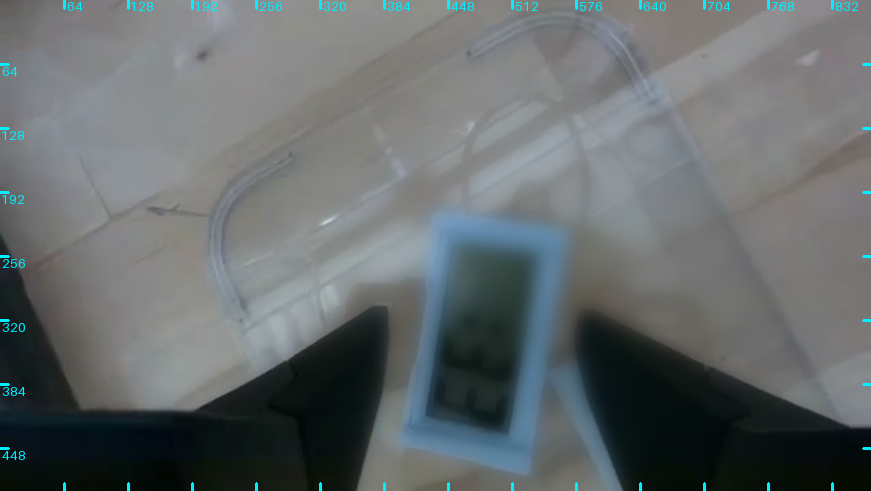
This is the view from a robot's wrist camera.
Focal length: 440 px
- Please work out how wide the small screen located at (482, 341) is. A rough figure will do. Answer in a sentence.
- I'd put it at 4cm.
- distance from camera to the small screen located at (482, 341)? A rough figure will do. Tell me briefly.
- Close to 12cm.
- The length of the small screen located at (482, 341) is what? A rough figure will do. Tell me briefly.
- 7cm end to end.
